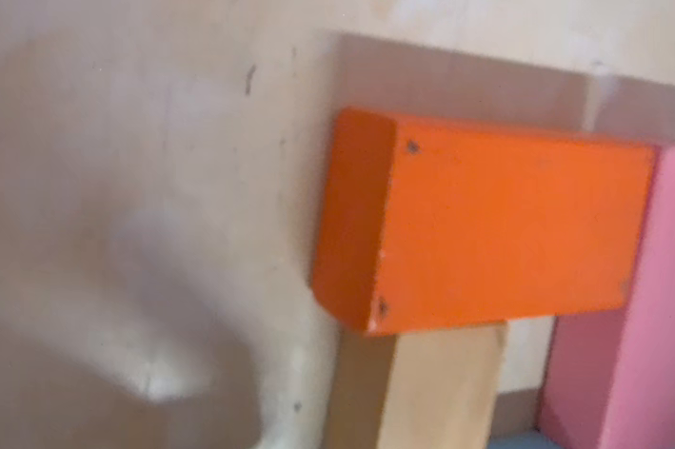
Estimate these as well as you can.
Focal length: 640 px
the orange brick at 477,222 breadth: 2.9 centimeters.
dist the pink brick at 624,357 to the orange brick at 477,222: 5.3 centimeters.
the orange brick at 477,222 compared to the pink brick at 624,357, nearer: The orange brick.
